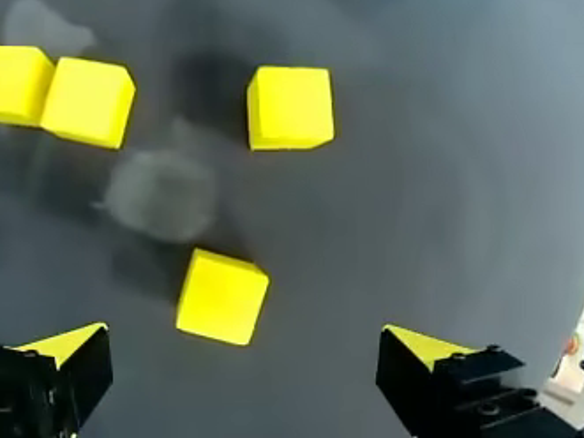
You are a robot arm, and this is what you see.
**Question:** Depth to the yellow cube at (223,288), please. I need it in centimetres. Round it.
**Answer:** 14cm

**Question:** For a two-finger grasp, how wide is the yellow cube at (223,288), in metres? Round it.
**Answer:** 0.03m

